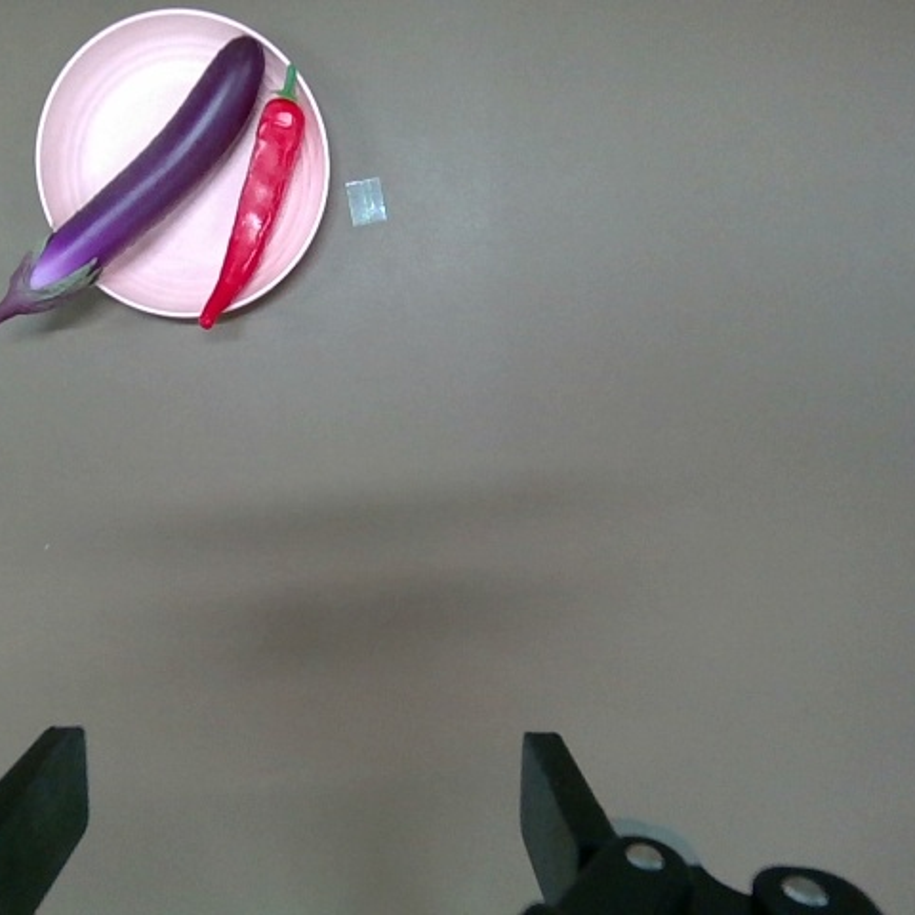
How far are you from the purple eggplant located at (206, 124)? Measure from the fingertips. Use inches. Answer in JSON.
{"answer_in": 16.7}
